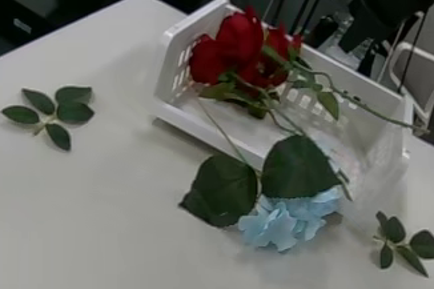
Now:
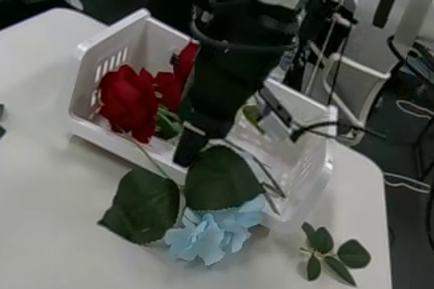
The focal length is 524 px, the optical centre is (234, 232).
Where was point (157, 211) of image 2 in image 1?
[236, 196]
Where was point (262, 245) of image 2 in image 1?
[336, 233]
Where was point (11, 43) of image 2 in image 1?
[96, 29]
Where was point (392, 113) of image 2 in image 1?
out of view
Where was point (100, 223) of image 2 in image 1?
[180, 205]
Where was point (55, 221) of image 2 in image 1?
[141, 200]
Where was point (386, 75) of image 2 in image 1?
out of view
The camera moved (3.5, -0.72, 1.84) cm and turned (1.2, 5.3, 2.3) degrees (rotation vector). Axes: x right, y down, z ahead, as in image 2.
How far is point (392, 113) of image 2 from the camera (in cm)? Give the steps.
Same point in image 1: out of view, so can't triangulate
Depth ≈ 377.6 cm
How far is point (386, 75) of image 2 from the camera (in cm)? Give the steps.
Same point in image 1: out of view, so can't triangulate
Depth ≈ 180.0 cm
